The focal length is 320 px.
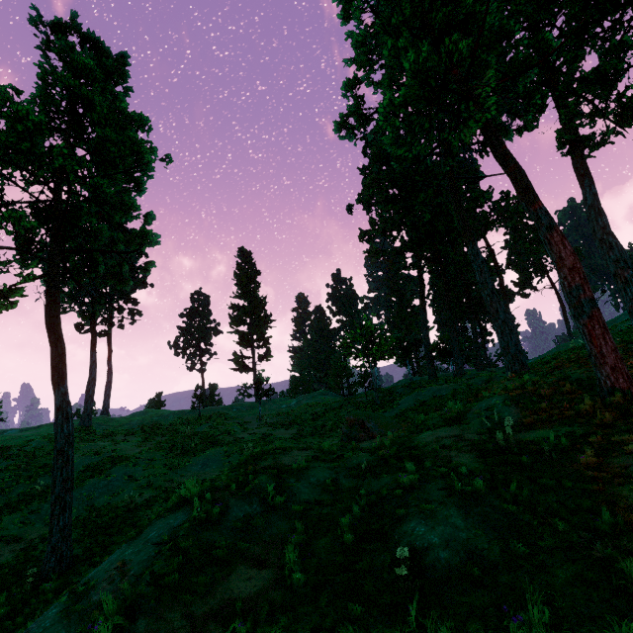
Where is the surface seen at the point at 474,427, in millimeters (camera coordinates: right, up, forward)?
(4977, -3510, 9984)

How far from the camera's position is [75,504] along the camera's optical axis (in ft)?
55.0

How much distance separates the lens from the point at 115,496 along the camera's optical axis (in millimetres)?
17109

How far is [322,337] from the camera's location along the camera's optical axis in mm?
63938

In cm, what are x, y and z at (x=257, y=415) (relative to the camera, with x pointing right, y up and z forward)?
(-690, -1165, 3709)

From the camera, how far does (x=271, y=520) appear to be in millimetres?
7355

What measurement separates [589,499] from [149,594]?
739cm

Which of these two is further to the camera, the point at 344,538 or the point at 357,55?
the point at 357,55

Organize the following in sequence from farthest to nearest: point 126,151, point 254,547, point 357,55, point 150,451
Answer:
point 150,451 > point 126,151 > point 357,55 > point 254,547

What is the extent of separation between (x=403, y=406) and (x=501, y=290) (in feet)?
109

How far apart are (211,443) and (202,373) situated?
3320 centimetres

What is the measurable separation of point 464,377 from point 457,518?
79.2 feet

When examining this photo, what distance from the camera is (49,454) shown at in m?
23.1

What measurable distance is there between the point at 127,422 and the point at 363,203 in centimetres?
3864

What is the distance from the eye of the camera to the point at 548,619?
3.31 metres

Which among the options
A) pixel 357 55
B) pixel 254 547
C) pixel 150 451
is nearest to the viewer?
pixel 254 547

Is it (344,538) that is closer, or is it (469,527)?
(469,527)

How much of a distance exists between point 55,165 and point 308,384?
5176 cm

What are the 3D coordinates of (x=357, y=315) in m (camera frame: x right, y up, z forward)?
(8.13, 0.29, 62.66)

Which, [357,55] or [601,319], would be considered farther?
[357,55]

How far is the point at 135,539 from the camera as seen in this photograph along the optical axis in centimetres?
805

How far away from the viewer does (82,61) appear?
13.8 metres

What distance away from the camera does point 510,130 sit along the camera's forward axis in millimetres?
13570
